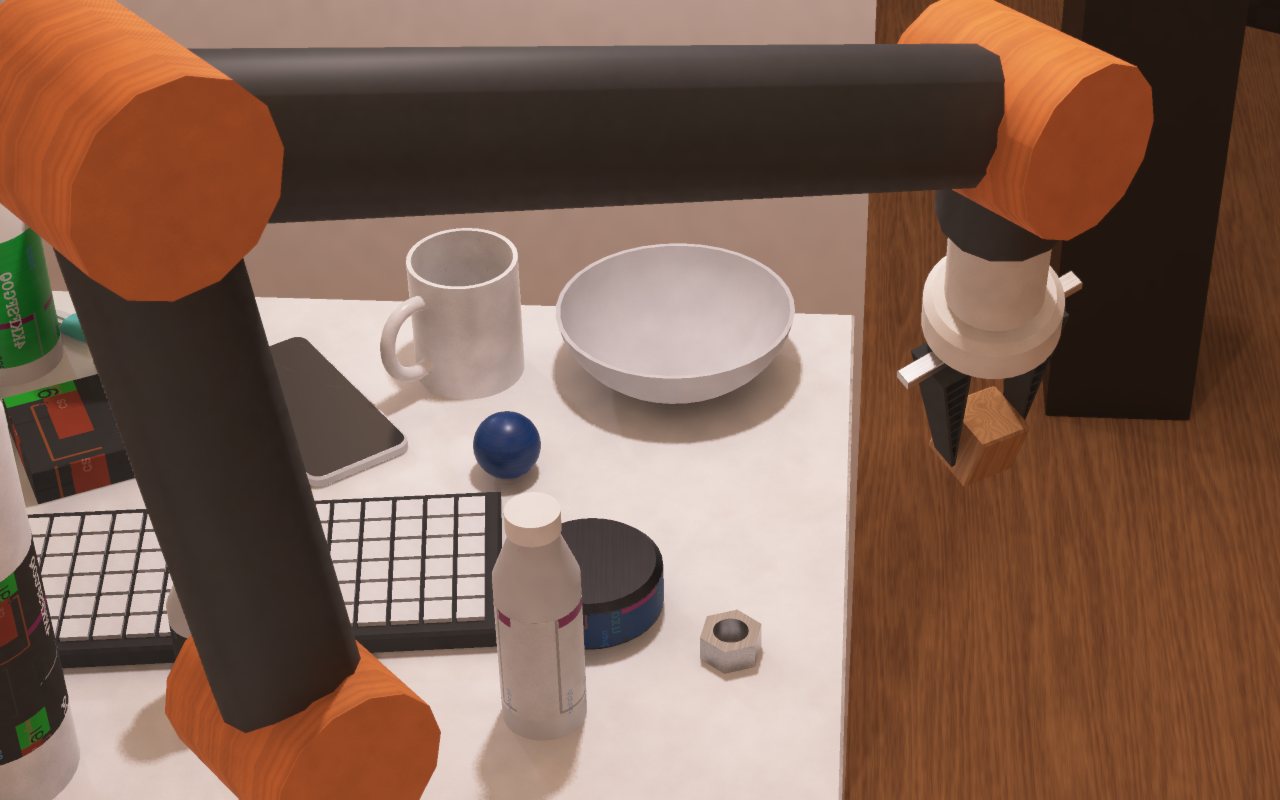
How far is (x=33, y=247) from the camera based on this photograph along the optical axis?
1565mm

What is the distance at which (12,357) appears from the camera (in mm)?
1590

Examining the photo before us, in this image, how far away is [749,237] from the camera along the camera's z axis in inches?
78.85

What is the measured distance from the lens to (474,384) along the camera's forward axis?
5.160 feet

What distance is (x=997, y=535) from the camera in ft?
8.932

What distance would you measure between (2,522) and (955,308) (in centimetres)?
49.0

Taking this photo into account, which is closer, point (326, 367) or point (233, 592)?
point (233, 592)

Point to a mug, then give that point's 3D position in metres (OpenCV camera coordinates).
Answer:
[460,320], at (-0.116, -0.051, 1.542)

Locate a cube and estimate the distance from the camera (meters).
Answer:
[987, 437], 1.318 meters

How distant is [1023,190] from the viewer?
106.0cm

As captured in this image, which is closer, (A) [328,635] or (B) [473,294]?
(A) [328,635]

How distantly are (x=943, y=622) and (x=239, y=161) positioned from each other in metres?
1.846

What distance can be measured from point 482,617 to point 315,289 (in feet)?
2.462

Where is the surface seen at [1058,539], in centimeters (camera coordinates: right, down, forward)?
(47.4, 15.8, 271.5)

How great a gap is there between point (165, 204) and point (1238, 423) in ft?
7.308

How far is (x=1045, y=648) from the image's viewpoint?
2569 mm

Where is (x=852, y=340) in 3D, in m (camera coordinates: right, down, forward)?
(0.144, -0.040, 1.626)

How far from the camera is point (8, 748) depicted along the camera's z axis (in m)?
1.257

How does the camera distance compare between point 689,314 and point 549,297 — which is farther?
point 549,297
